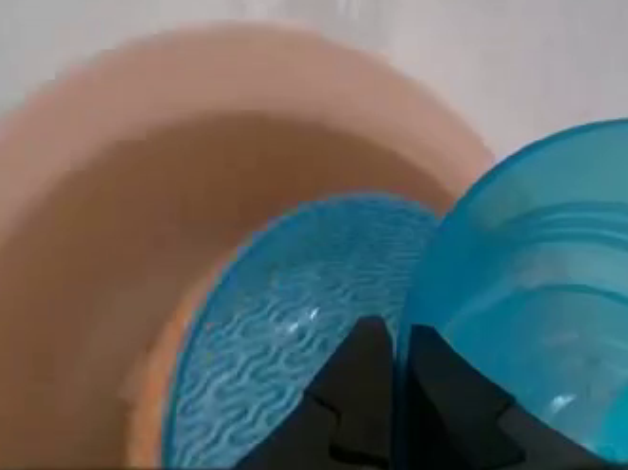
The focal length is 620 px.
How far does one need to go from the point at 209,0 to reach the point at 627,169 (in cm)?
24.1

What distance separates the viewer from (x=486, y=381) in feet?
0.258

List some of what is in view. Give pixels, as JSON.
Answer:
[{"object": "light blue patterned bowl", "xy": [281, 343]}, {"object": "salmon bowl", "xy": [6, 277]}]

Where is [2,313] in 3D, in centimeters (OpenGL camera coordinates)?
(-10.1, -2.6, -20.3)

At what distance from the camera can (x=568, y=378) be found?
13.9 cm

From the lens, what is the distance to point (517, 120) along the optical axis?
36.1 centimetres

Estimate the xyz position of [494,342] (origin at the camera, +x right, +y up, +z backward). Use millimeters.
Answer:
(40, -24, -134)

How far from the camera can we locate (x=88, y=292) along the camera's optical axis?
0.219 m

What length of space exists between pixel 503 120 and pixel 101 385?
262 millimetres

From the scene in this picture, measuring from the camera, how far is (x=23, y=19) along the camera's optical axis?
0.883 ft

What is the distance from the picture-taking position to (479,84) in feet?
1.186

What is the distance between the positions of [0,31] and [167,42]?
68 mm

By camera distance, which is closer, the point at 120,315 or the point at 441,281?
the point at 441,281

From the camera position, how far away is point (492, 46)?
38.5cm

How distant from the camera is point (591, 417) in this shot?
138mm

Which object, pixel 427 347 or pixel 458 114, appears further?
pixel 458 114

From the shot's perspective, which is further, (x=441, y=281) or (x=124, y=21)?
(x=124, y=21)

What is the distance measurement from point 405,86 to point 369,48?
3.1cm
